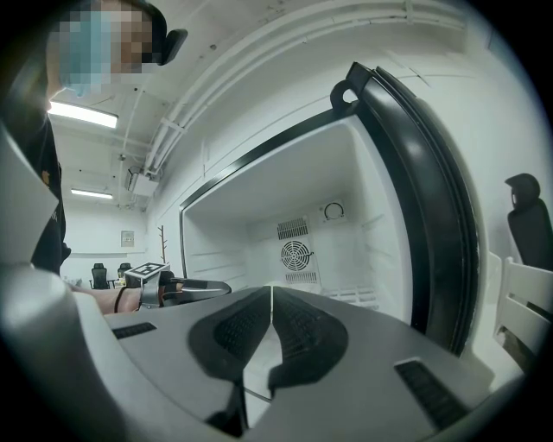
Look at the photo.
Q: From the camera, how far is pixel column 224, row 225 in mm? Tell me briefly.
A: 376 mm, roughly.
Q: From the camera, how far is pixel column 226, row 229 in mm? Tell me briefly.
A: 383 mm, roughly.
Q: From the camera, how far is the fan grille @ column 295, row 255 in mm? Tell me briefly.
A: 334 mm, roughly.
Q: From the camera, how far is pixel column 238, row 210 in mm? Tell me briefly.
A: 318 mm, roughly.
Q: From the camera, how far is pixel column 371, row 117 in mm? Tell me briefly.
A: 80 mm, roughly.
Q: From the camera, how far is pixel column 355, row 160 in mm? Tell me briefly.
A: 137 mm, roughly.
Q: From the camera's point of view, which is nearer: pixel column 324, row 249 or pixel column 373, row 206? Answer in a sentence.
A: The closer one is pixel column 373, row 206.
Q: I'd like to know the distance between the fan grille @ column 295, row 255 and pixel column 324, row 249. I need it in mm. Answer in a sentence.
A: They're about 76 mm apart.
